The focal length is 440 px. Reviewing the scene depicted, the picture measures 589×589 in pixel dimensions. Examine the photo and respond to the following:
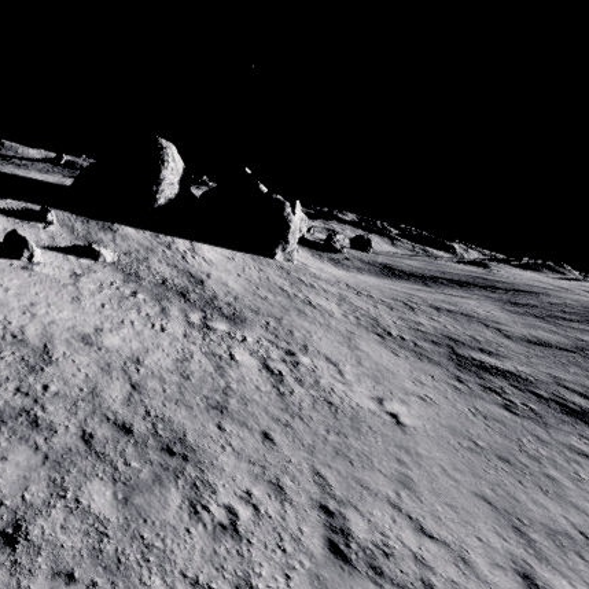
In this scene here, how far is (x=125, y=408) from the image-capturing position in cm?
1191

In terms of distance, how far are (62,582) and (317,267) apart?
44.1 m

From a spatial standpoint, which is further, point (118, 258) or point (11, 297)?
point (118, 258)

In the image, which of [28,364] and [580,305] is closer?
[28,364]

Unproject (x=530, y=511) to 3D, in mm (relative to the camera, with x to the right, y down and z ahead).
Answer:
(6814, 6325, 12646)

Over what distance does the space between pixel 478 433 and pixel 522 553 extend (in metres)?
6.84

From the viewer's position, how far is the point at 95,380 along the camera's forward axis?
1275 cm

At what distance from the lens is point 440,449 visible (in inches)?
594

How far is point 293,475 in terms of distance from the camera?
1129 centimetres

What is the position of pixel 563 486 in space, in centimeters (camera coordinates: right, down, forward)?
(889, 643, 1460)

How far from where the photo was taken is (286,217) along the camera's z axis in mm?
42405

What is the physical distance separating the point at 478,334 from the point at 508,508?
78.0 ft

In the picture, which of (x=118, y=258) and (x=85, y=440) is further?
(x=118, y=258)

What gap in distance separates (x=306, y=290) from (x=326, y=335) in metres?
9.85

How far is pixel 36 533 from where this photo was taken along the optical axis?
7198 millimetres

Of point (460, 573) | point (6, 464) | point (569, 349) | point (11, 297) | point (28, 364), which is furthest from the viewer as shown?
point (569, 349)

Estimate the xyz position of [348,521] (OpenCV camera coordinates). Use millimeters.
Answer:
(1258, 5409, 10128)

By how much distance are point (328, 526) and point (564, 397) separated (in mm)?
19877

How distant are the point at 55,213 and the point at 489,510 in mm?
29044

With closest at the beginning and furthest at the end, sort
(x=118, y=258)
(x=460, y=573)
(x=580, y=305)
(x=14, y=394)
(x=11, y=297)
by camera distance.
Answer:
(x=460, y=573)
(x=14, y=394)
(x=11, y=297)
(x=118, y=258)
(x=580, y=305)

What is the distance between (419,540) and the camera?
10152mm

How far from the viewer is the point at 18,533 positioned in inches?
279

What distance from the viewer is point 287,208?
42389 millimetres
